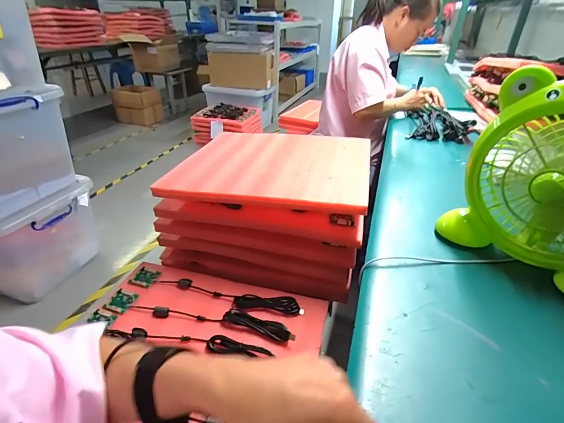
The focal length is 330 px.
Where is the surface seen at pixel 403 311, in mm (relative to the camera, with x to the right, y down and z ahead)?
(158, 131, 424)

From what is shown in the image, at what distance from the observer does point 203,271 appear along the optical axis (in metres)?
0.856

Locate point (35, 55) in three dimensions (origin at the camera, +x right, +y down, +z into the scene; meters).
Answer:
(-0.805, -0.508, 1.063)

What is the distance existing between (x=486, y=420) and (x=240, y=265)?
589 millimetres

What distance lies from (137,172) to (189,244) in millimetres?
1967

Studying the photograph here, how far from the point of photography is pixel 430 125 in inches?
41.46

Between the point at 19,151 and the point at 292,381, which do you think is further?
the point at 19,151

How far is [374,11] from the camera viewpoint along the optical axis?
1.171m

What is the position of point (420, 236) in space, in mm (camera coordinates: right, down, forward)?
(355, 65, 837)

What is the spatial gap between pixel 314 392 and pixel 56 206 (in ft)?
4.739

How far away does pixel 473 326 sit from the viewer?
40.9 centimetres

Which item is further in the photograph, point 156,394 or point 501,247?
point 501,247

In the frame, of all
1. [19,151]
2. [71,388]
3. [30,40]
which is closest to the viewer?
[71,388]

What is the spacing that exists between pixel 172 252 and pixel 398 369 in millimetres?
659

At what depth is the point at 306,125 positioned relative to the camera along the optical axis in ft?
5.949

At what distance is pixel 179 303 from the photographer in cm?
76.4

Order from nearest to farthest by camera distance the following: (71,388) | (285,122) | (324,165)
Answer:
(71,388)
(324,165)
(285,122)

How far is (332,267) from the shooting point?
77.5cm

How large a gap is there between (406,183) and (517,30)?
213.1 cm

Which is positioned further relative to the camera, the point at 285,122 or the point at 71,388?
the point at 285,122

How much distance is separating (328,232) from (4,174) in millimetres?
1163

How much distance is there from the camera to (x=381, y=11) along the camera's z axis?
1.162m

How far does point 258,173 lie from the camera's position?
0.830 metres
